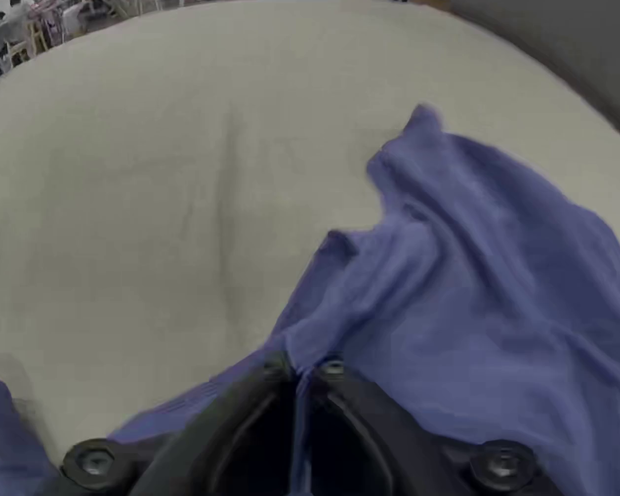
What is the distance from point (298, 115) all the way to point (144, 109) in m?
0.17

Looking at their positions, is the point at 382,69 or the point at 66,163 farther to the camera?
the point at 382,69

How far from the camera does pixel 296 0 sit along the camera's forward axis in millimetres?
642

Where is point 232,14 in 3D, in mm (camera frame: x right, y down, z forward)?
(-184, -568, 509)

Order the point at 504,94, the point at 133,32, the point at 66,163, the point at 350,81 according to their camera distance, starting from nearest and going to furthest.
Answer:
1. the point at 66,163
2. the point at 350,81
3. the point at 504,94
4. the point at 133,32

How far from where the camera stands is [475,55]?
45.8 centimetres

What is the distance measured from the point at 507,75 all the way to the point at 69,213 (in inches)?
29.04

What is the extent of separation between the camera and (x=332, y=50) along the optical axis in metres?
0.36

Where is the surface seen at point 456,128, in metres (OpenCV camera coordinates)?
(0.158, -0.124, 0.257)

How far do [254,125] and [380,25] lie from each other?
0.51 metres

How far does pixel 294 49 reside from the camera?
0.35 metres

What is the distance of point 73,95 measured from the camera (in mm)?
274

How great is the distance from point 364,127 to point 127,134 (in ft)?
0.76

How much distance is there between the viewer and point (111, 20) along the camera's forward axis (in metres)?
2.45

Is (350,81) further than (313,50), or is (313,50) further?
(313,50)

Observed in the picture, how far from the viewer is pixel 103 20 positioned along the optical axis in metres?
2.34

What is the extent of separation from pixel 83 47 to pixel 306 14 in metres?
0.59

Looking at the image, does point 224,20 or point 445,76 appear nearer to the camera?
point 445,76

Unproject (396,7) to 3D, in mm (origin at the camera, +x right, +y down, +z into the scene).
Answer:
(322, -842, 721)

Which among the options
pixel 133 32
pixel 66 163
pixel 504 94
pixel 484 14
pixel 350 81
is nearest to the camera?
pixel 66 163

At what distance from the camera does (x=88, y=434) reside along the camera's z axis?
107 millimetres

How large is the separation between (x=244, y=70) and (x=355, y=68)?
0.14 m

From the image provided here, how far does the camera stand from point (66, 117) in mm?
239
